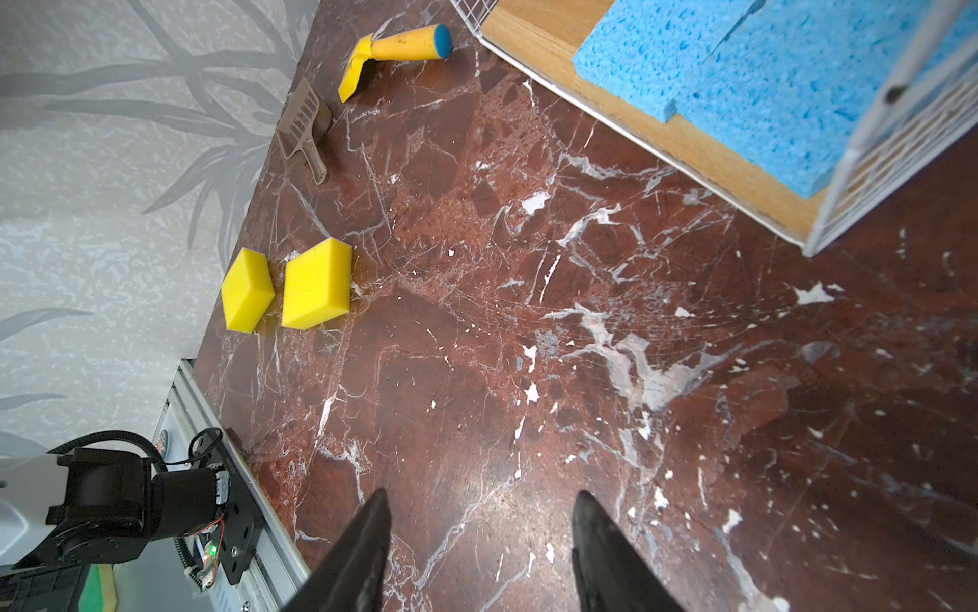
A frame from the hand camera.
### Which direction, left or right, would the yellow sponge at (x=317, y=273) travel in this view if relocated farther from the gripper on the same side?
left

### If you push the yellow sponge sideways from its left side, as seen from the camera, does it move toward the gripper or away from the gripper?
toward the gripper

